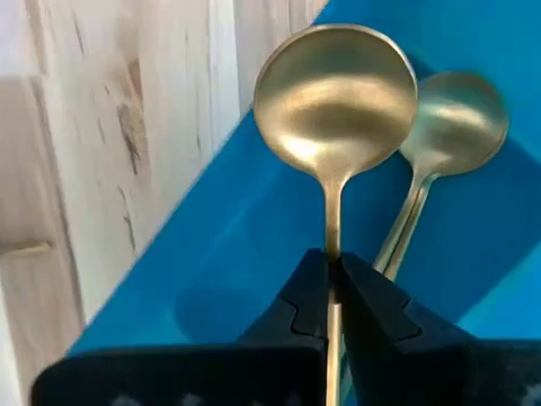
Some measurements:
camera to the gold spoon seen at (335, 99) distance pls 0.09 m
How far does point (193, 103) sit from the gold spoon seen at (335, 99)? 0.09 m
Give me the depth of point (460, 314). 0.16 m
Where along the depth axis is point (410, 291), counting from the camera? 0.16 m
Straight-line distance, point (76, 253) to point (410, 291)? 0.16 m
